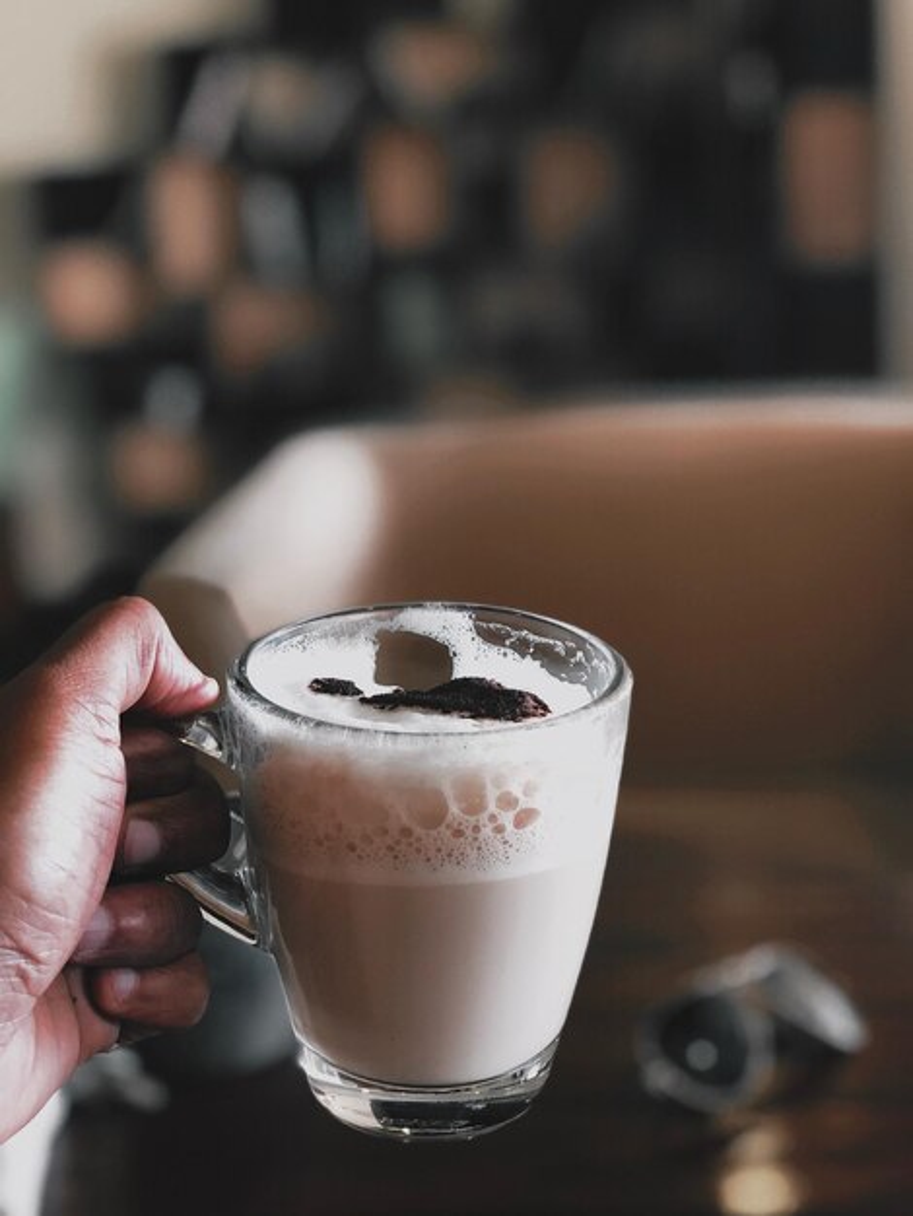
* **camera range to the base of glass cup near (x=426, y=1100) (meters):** 0.509
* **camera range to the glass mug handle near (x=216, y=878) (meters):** 0.528
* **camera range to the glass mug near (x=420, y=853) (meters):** 0.475
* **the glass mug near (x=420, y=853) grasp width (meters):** 0.089
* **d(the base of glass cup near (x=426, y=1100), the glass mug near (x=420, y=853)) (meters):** 0.065
